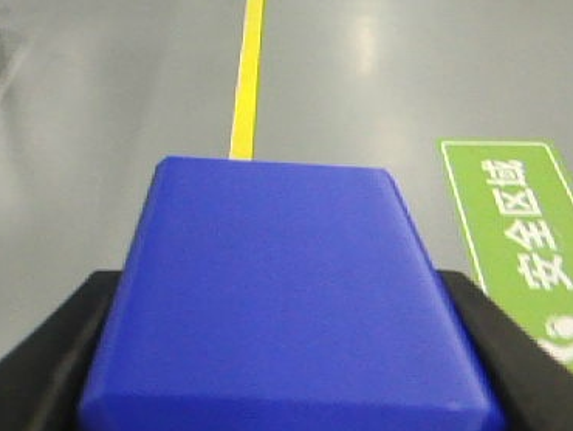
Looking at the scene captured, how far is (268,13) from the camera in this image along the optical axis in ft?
8.019

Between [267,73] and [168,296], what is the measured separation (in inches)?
81.56

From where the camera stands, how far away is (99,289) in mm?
114

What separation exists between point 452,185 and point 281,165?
1.646 m

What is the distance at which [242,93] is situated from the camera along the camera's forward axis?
2.049 metres

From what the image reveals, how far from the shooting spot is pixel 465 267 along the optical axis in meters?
1.544

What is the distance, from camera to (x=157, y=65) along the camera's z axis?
2.162 m

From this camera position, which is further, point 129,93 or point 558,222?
point 129,93

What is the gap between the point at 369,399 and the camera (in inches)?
3.42

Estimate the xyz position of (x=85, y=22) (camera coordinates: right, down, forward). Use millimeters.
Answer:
(-632, -607, 2366)

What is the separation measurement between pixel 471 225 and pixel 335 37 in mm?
910

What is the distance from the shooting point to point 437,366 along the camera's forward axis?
0.093 metres

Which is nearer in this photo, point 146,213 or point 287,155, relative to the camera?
point 146,213

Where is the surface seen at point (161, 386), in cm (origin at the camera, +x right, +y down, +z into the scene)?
(-1.4, 1.9, 8.7)

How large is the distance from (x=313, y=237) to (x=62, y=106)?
1.980 metres

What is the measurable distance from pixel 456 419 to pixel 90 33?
7.810 ft

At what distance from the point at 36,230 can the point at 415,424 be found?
5.294 feet

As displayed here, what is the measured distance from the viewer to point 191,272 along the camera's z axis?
10.9cm

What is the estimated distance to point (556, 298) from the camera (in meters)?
1.486

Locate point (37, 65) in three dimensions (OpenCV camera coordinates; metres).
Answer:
(-0.708, -0.426, 2.153)

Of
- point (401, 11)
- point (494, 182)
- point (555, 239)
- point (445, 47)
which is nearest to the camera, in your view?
point (555, 239)

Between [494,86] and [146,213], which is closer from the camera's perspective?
[146,213]

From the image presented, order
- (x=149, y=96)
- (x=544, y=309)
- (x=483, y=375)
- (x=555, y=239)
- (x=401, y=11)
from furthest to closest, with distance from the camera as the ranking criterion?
(x=401, y=11)
(x=149, y=96)
(x=555, y=239)
(x=544, y=309)
(x=483, y=375)
